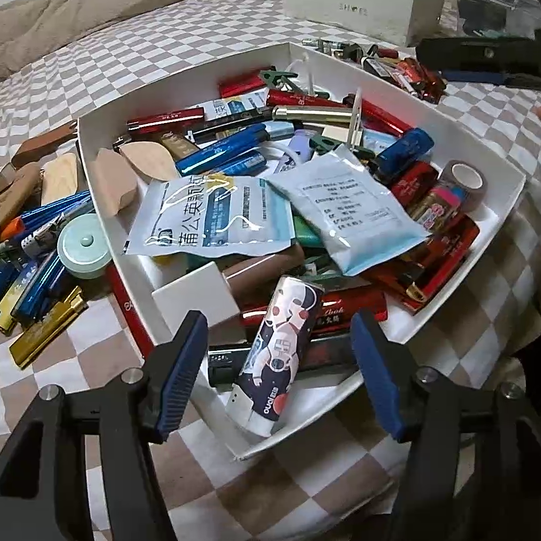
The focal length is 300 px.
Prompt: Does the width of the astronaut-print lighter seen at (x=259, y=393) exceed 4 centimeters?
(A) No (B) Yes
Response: A

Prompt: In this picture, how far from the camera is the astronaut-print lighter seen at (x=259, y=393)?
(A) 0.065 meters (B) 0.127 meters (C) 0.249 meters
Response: B

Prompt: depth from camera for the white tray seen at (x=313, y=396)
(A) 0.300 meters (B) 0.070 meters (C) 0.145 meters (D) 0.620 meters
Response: C

